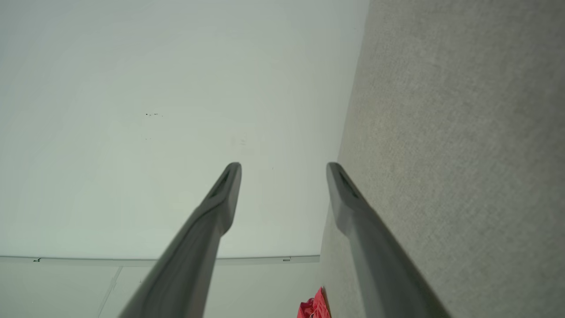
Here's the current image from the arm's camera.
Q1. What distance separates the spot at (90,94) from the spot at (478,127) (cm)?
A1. about 80 cm

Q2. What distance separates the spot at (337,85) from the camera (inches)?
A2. about 22 in

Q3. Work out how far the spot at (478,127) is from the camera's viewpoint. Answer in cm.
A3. about 13 cm

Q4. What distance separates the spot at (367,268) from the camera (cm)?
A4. about 6 cm

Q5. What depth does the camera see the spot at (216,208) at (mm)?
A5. about 81 mm

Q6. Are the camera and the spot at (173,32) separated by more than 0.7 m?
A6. no

